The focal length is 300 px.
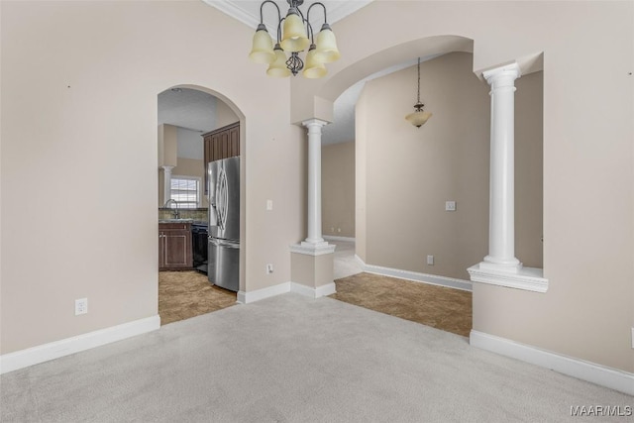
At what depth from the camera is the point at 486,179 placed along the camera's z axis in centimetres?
397

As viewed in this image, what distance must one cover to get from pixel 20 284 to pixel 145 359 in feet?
3.35

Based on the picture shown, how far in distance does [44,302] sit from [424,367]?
2850 mm

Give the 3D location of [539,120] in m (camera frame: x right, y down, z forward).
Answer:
(2.46, -1.01, 3.35)

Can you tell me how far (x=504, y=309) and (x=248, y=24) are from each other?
12.9 feet

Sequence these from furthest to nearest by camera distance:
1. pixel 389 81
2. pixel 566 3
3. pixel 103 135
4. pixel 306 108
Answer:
pixel 389 81, pixel 306 108, pixel 103 135, pixel 566 3

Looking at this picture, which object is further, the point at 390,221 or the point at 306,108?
the point at 390,221

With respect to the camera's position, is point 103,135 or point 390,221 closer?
point 103,135

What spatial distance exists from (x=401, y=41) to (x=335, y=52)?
1.22m

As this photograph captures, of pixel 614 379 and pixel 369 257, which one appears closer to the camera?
pixel 614 379

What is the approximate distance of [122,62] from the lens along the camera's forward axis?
263 centimetres

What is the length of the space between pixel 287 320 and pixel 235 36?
3216 millimetres

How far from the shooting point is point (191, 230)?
18.7ft

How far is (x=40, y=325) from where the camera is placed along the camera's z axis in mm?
2246

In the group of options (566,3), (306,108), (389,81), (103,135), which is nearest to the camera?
(566,3)

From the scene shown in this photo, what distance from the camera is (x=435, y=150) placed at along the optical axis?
448 cm

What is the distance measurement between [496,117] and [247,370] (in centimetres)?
274

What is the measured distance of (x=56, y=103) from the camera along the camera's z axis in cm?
230

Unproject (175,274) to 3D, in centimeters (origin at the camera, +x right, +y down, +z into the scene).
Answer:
(-246, 110, 528)

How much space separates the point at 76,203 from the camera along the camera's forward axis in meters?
2.41

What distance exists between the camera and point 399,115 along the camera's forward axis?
4867mm

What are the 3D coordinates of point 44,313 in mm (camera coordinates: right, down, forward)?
(-2037, 762, 2262)

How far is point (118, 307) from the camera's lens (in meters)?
2.63
